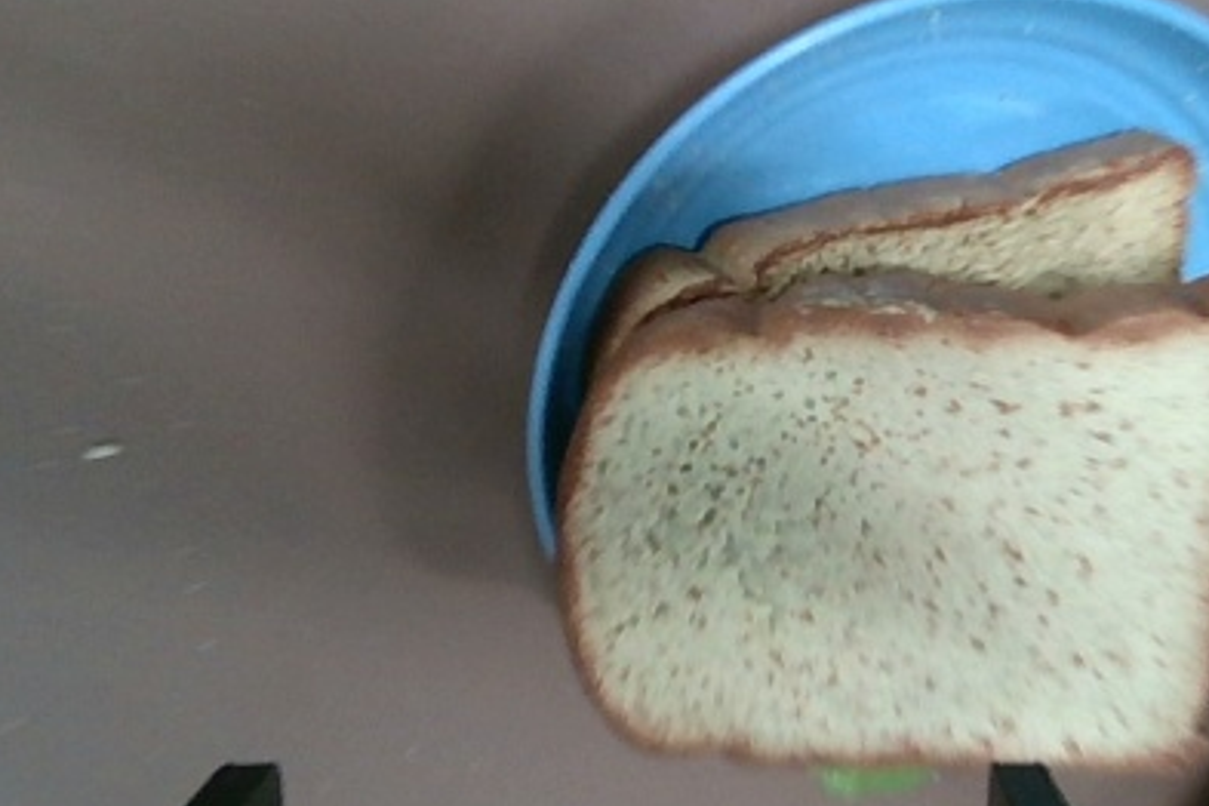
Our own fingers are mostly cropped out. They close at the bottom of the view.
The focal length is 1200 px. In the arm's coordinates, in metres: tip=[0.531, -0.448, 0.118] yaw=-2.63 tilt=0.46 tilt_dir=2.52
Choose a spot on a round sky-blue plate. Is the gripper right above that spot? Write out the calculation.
Round sky-blue plate: at (967, 75)
Where the gripper would land: (583, 507)
Offset right in the image ≈ 0.087 m
Offset up in the image ≈ 0.063 m
Image right, in the arm's axes = (cos(yaw), sin(yaw)) = (cos(-2.63), sin(-2.63)) = (-0.872, -0.490)
Image up, in the arm's axes = (-sin(yaw), cos(yaw)) = (0.490, -0.872)
Move = offset right · image right + offset up · image up = 0.087 · (-0.872, -0.490) + 0.063 · (0.490, -0.872) = (-0.045, -0.098) m
Target = tip + move = (0.531, -0.448) + (-0.045, -0.098) = (0.486, -0.546) m
Distance to move = √((-0.045)² + (-0.098)²) = 0.108 m
Lined up (within 0.02 m)? 0.108 ≥ 0.02, so no
